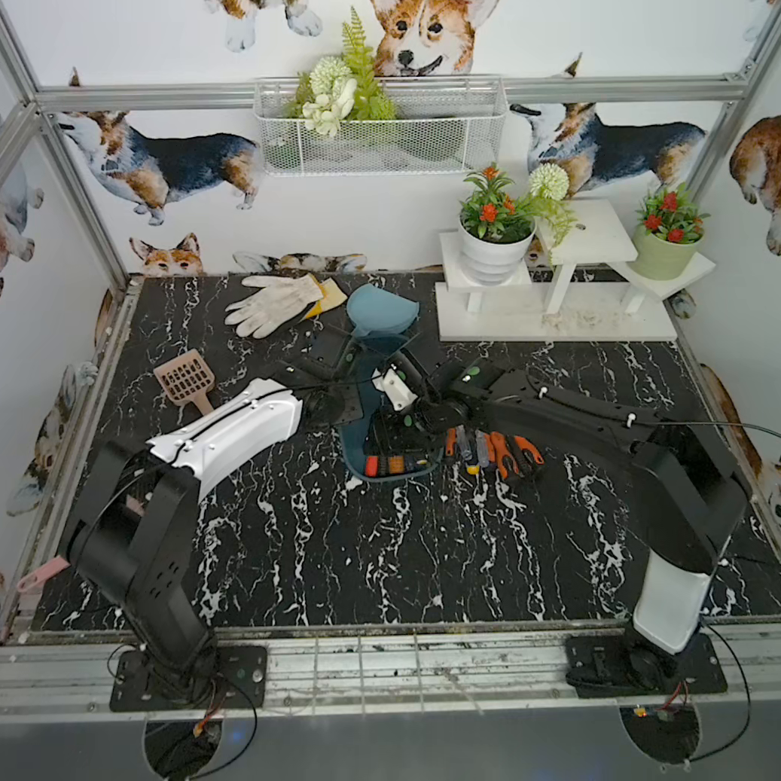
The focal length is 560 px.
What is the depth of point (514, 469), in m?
0.916
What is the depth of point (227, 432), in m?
0.547
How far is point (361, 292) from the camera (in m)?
1.200
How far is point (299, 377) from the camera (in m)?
0.663
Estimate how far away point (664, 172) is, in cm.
110.4
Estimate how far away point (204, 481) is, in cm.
50.0
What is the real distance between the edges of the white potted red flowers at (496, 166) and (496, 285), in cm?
20.3
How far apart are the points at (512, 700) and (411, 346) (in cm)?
48.8
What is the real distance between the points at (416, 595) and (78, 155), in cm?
95.3
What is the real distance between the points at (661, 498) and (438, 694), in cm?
45.8
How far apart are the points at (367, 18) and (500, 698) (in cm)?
98.9
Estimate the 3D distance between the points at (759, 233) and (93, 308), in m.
1.278
